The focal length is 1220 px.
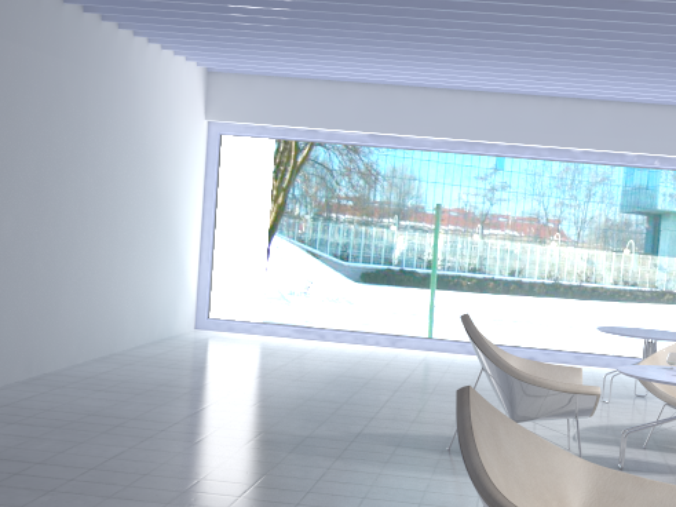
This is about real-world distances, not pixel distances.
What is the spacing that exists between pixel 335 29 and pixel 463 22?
950mm

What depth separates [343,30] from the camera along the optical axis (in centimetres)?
866

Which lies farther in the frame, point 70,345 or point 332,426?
point 70,345

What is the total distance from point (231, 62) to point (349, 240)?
3.04 m

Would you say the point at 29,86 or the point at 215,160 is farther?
the point at 215,160

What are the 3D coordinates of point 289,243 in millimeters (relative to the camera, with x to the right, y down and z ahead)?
(-523, -108, 13458)

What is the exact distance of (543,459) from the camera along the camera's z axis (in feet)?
12.5

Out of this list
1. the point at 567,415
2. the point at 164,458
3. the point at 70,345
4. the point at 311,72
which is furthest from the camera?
the point at 311,72

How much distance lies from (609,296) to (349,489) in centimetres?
796

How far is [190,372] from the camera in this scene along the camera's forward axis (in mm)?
8910

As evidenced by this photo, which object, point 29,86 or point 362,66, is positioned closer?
point 29,86

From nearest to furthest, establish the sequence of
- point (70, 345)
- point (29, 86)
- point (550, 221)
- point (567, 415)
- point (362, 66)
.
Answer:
point (567, 415), point (29, 86), point (70, 345), point (362, 66), point (550, 221)

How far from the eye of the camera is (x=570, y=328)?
12979 millimetres

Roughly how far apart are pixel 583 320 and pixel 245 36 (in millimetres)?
5542

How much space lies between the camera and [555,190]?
13.0 metres

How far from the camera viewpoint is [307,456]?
20.3ft

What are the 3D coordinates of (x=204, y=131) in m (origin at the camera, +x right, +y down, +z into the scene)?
(-1.26, -1.15, 11.77)

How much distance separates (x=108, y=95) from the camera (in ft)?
30.1

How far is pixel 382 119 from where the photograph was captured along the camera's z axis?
37.6 feet

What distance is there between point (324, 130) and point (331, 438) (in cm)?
545

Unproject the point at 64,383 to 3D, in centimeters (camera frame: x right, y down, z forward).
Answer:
(-177, 84, 797)

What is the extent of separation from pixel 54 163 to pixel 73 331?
1.27 meters

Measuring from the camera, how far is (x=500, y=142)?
11300 millimetres
